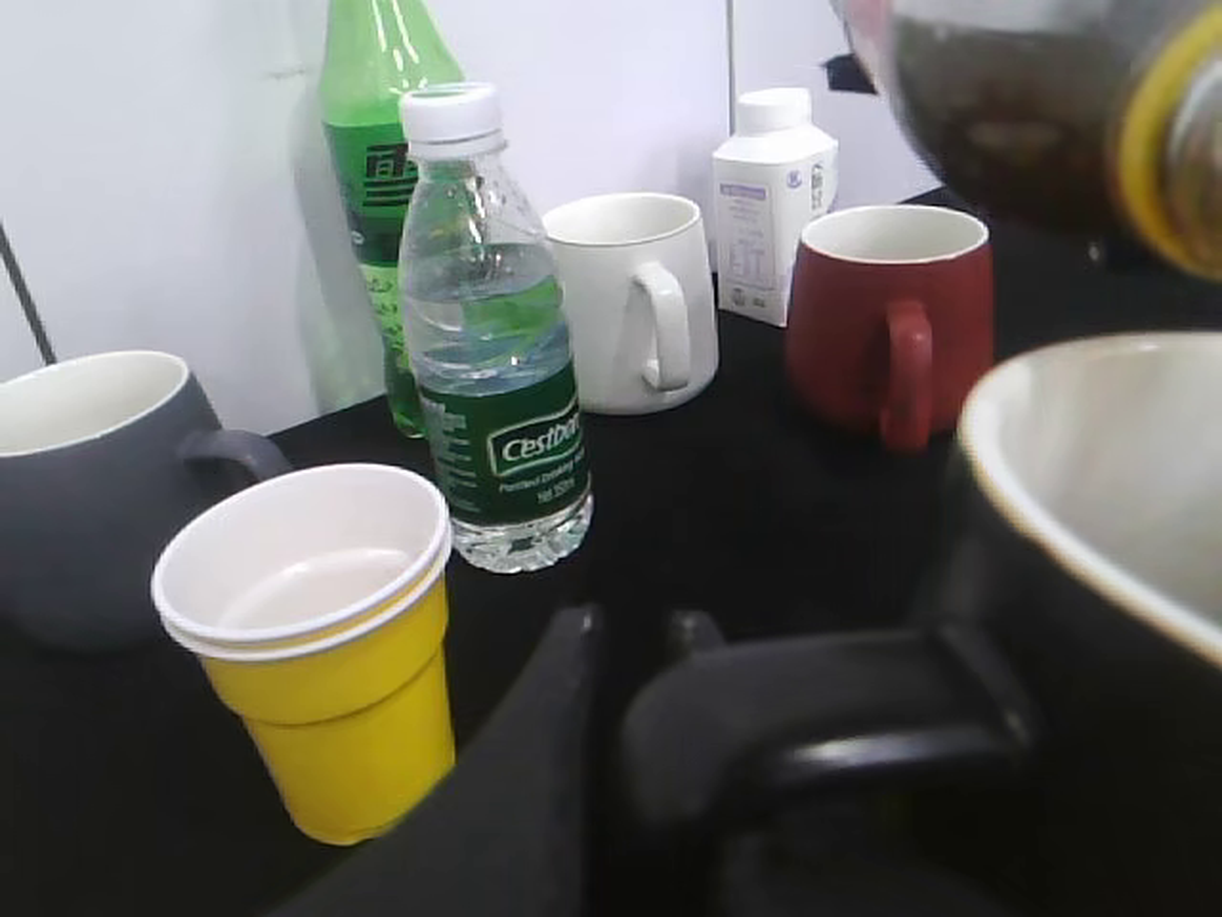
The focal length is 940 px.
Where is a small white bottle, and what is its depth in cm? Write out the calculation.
Location: (774, 191)
Opposite edges: (774, 88), (774, 325)
Size in pixels = 325 - 88 = 237 px
Actual size ≈ 13.0 cm
Depth = focal length × actual size / size in pixels = 940 × 13.0 / 237 = 51.6 cm
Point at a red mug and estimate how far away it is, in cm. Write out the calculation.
Location: (888, 306)
Opposite edges: (787, 328), (993, 328)
Size in pixels = 993 - 787 = 206 px
Actual size ≈ 8.5 cm
Depth = focal length × actual size / size in pixels = 940 × 8.5 / 206 = 38.8 cm
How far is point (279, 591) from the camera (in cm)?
25.4
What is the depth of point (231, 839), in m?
0.26
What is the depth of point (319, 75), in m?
0.43
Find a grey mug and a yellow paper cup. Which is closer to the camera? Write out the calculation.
Grey mug: pixel (77, 478), depth ≈ 29.8 cm
Yellow paper cup: pixel (316, 650), depth ≈ 21.2 cm
Compare the depths: 21.2 < 29.8
Closer to the camera: yellow paper cup
